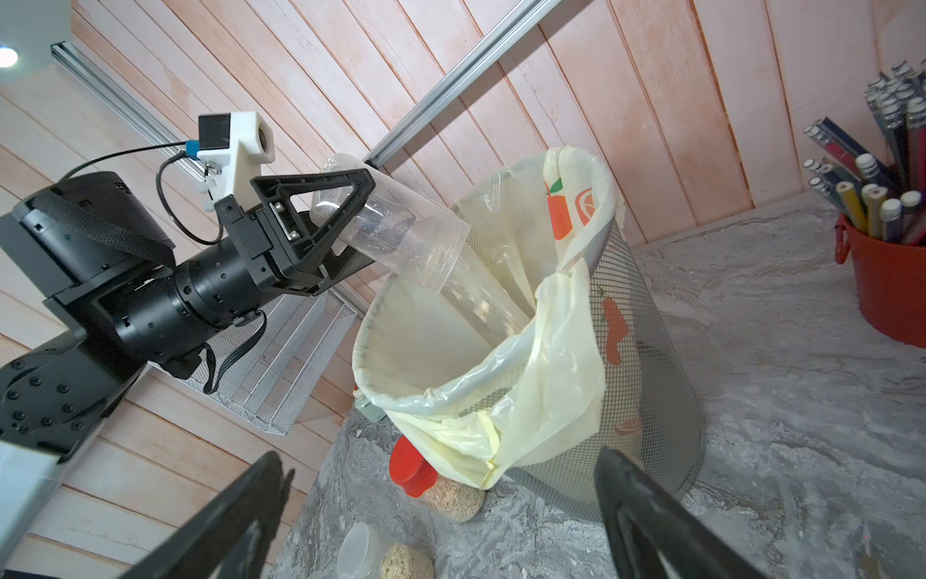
What lateral and vertical jog brings the TCP onto the line toward the red lid in meters? Roughly is fine. Lining up the fingers on the red lid means moving them 0.04 m left and 0.27 m down.
Compute the left/right, up/down and forward/back components of the move to the jar at (455, 499), in the hand frame. In meters, please. Roughly is fine. To land the fingertips on the jar at (455, 499), translate the gripper 0.01 m right, 0.32 m down and 0.19 m forward.
Does the end effector need a leftward or rightward shift to align with the bag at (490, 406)? For alignment with the bag, the direction of travel is right.
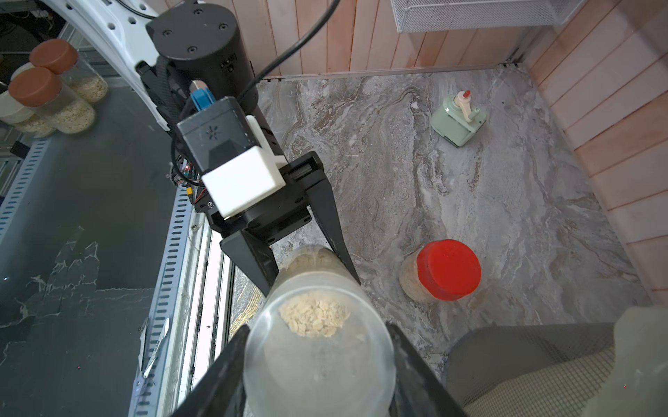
Does the end effector need a leftward or rightward shift to align with the red lid at (448, 265)? For alignment with the red lid at (448, 265), the direction of travel is right.
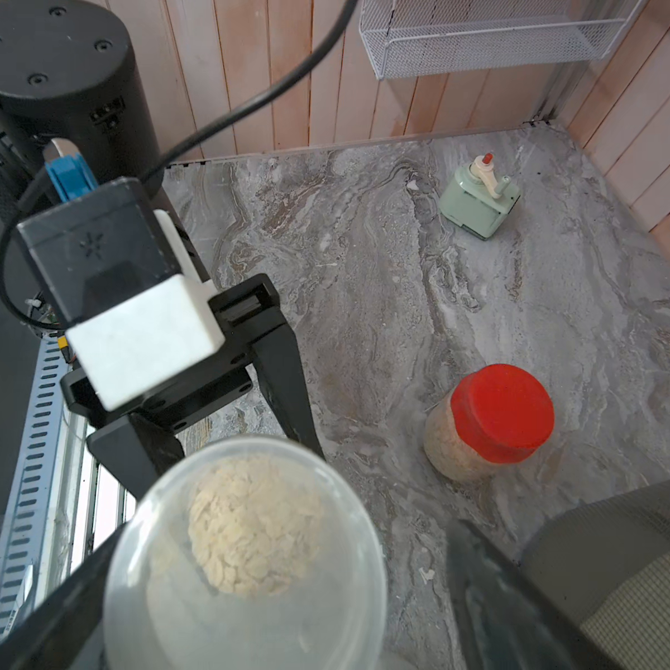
Does the end effector need a leftward or rightward shift to align with the red lid at (501, 403)? For alignment with the red lid at (501, 403), the direction of travel is right.
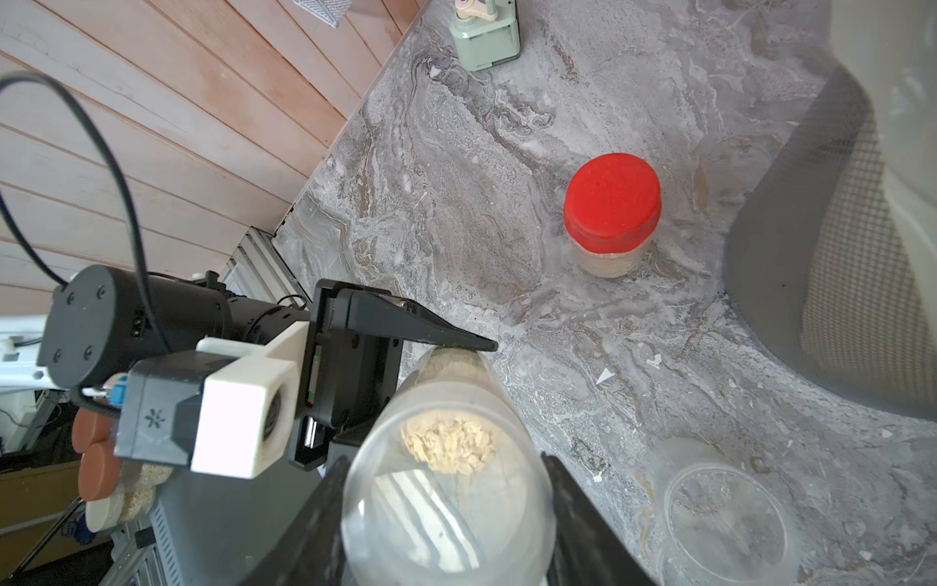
Does the end effector need a leftward or rightward shift to align with the red lid at (613, 194)? For alignment with the red lid at (613, 194), the direction of travel is right.
